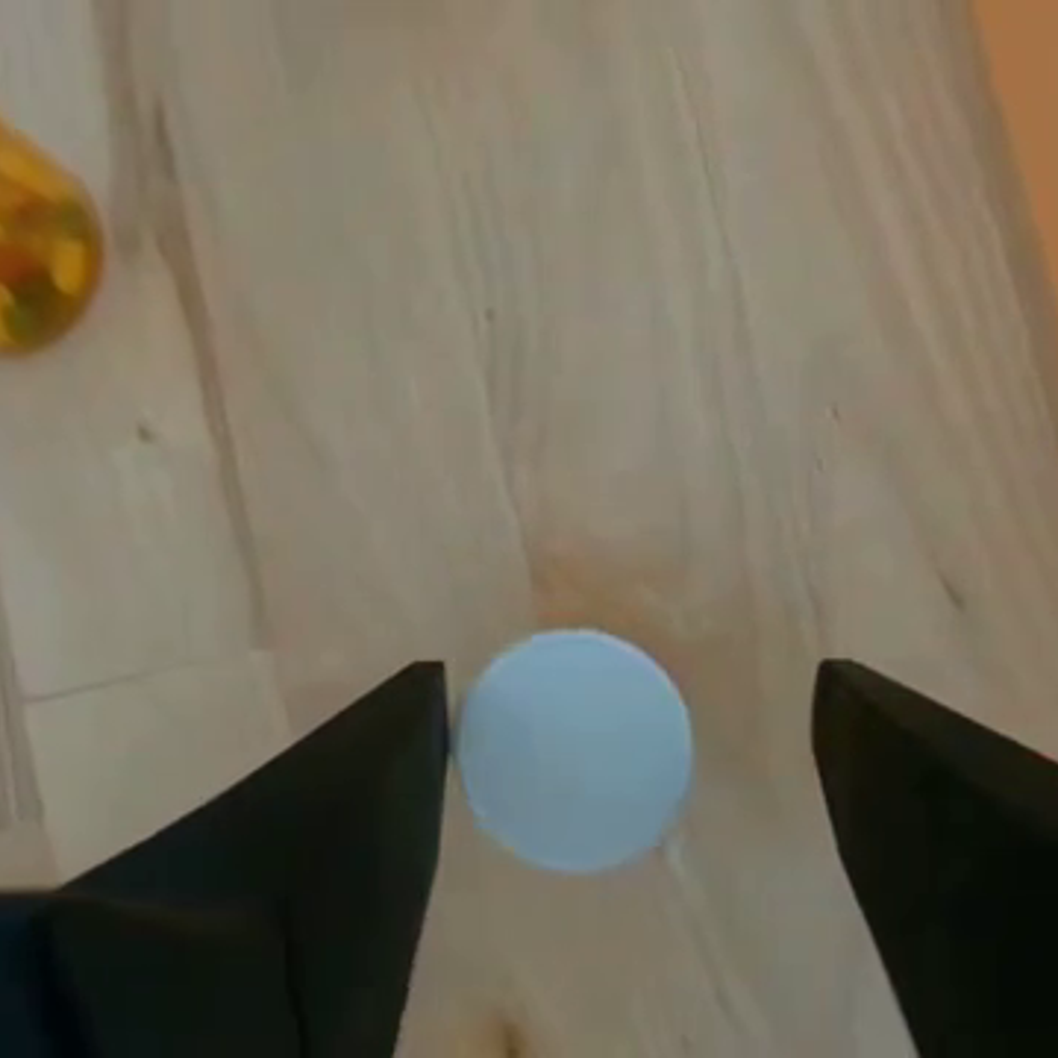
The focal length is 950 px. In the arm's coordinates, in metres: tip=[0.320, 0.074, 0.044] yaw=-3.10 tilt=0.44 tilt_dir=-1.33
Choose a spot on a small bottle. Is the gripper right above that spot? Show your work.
Small bottle: at (577, 747)
Spot straight below the gripper: (628, 696)
Error right in the picture ≈ -0.006 m
Error up in the picture ≈ -0.006 m
Picture right, in the arm's axes = (cos(yaw), sin(yaw)) = (cos(-3.10), sin(-3.10)) = (-0.999, -0.042)
Picture up, in the arm's axes = (-sin(yaw), cos(yaw)) = (0.042, -0.999)
Move = error right × picture right + error up × picture up = -0.006 × (-0.999, -0.042) + (-0.006) × (0.042, -0.999) = (0.006, 0.006) m
Target = tip + move = (0.320, 0.074) + (0.006, 0.006) = (0.326, 0.080) m
Distance to move = √(0.006² + 0.006²) = 0.008 m
Lined up (within 0.02 m)? 0.008 < 0.02, so yes
